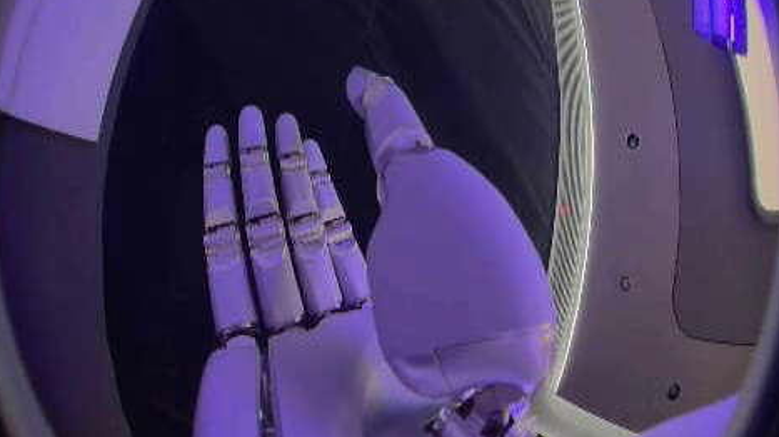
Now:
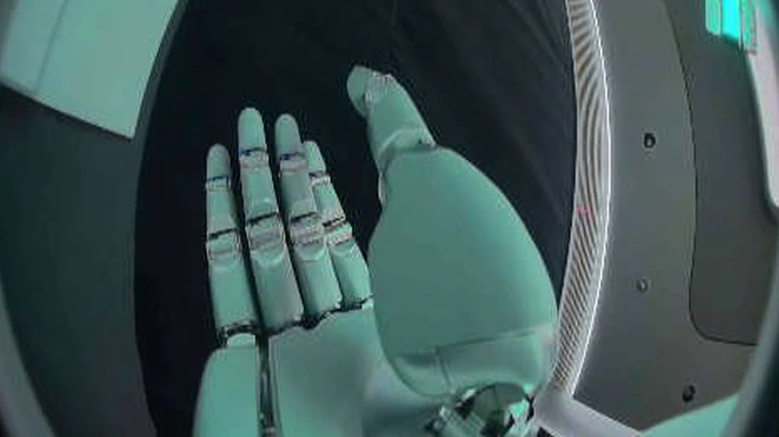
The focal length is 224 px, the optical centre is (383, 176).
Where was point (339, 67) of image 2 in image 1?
[316, 67]
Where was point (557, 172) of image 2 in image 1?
[541, 173]
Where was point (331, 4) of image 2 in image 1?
[309, 2]
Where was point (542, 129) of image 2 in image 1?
[526, 130]
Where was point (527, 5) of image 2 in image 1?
[513, 6]
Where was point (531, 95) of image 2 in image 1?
[514, 97]
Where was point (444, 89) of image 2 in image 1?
[425, 89]
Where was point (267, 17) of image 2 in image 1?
[245, 15]
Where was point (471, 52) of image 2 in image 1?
[453, 52]
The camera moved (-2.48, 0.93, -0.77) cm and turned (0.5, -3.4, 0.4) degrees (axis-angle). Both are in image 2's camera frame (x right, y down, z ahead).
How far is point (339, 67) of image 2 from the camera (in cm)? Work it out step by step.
In image 1: (316, 67)
Lens distortion: too large to triangulate
Depth ≈ 54.4 cm
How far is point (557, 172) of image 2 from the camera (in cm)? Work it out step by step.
In image 1: (541, 173)
Lens distortion: too large to triangulate
Depth ≈ 96.5 cm
